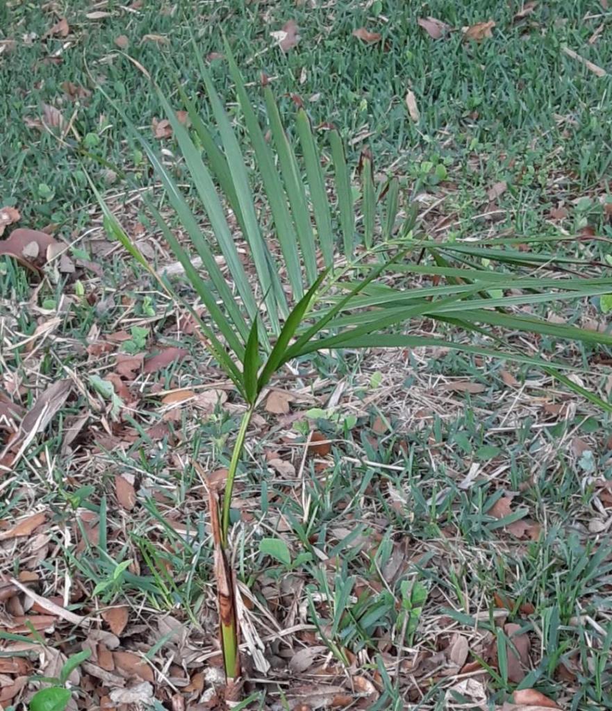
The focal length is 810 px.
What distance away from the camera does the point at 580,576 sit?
52.2 inches

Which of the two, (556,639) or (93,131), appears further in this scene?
(93,131)

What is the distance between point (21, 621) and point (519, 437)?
963 mm

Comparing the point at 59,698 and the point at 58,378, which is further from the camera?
the point at 58,378

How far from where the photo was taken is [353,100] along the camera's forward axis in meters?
2.77

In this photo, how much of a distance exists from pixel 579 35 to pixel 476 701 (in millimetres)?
2607

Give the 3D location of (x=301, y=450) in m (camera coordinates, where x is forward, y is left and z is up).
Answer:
(1.60, 0.01, -0.19)

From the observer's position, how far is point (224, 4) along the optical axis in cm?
344

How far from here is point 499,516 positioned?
4.73ft

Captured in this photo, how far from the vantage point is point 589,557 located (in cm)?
135

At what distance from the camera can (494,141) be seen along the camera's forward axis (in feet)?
8.42

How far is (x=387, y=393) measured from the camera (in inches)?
67.6

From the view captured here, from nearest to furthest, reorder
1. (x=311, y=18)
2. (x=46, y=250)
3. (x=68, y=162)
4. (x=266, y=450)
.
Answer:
(x=266, y=450)
(x=46, y=250)
(x=68, y=162)
(x=311, y=18)

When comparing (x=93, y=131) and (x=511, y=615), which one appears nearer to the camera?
(x=511, y=615)

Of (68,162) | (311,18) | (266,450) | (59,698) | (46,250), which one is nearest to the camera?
(59,698)

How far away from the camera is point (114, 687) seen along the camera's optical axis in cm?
121

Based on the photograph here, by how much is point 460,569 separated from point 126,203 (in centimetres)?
154

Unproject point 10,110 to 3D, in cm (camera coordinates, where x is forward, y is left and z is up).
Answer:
(280, 102, 85)

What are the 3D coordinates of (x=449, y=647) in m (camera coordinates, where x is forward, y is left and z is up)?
(1.25, -0.22, -0.45)

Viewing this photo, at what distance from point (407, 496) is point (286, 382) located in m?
0.42

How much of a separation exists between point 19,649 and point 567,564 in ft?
2.91

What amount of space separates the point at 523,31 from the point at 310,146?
7.82ft

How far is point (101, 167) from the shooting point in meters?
2.56
